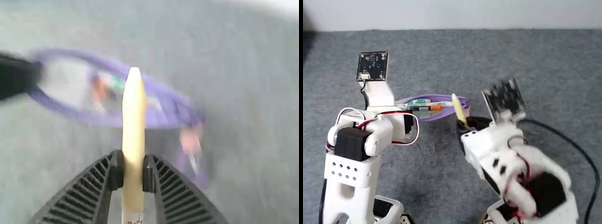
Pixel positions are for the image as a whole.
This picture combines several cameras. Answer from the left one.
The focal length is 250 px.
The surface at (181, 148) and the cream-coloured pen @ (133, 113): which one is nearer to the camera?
That's the cream-coloured pen @ (133, 113).

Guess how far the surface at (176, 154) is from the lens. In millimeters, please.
About 339mm from the camera.

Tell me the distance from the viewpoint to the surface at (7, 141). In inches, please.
I'd say 14in.

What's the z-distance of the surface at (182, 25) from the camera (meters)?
The camera is 0.47m from the surface at (182, 25).

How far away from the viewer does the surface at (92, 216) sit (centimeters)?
I'd estimate 8cm.

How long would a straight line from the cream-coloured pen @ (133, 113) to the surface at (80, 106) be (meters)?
0.29m

